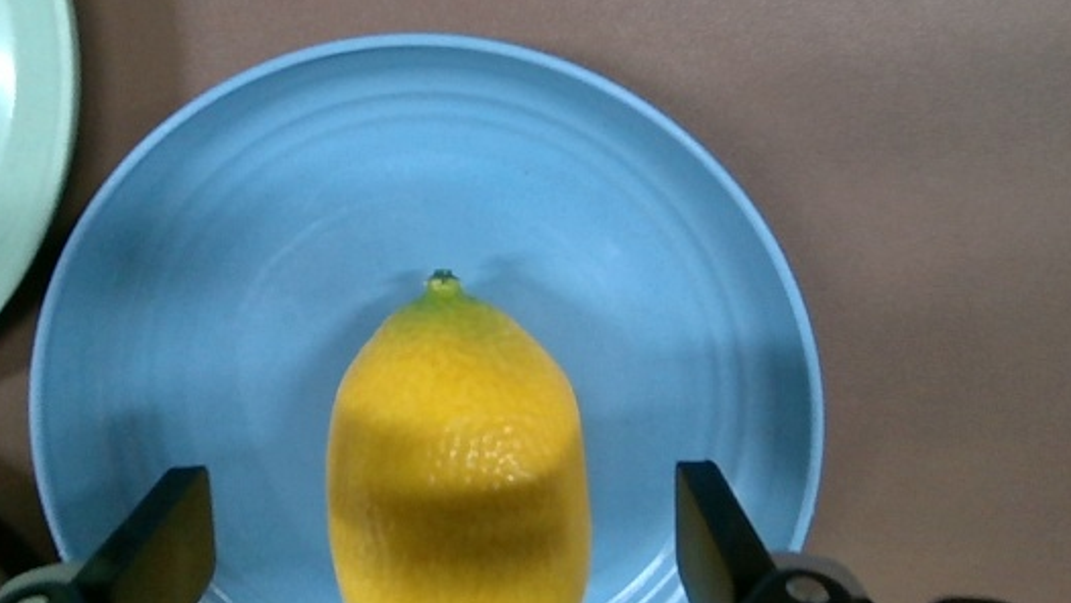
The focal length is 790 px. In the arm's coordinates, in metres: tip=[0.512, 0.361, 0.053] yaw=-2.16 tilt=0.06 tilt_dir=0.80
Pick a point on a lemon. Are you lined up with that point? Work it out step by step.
Lemon: at (457, 500)
Spot straight below the gripper: (445, 473)
Offset right in the picture ~ 0.003 m
Offset up in the picture ~ -0.001 m
Picture right, in the arm's axes = (cos(yaw), sin(yaw)) = (cos(-2.16), sin(-2.16)) = (-0.556, -0.831)
Picture up, in the arm's axes = (-sin(yaw), cos(yaw)) = (0.831, -0.556)
Move = offset right * picture right + offset up * picture up = 0.003 * (-0.556, -0.831) + (-0.001) * (0.831, -0.556) = (-0.002, -0.002) m
Goal = tip + move = (0.512, 0.361) + (-0.002, -0.002) = (0.510, 0.359) m
Distance to move = sqrt((-0.002)**2 + (-0.002)**2) = 0.003 m
Lined up (within 0.02 m)? 0.003 < 0.02, so yes
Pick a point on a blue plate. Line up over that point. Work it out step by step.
Blue plate: at (654, 202)
Spot straight below the gripper: (445, 473)
Offset right in the picture ~ 0.049 m
Offset up in the picture ~ 0.051 m
Picture right, in the arm's axes = (cos(yaw), sin(yaw)) = (cos(-2.16), sin(-2.16)) = (-0.556, -0.831)
Picture up, in the arm's axes = (-sin(yaw), cos(yaw)) = (0.831, -0.556)
Move = offset right * picture right + offset up * picture up = 0.049 * (-0.556, -0.831) + 0.051 * (0.831, -0.556) = (0.015, -0.069) m
Goal = tip + move = (0.512, 0.361) + (0.015, -0.069) = (0.527, 0.292) m
Distance to move = sqrt(0.015**2 + (-0.069)**2) = 0.071 m
Already lined up (within 0.02 m)? 0.071 >= 0.02, so no
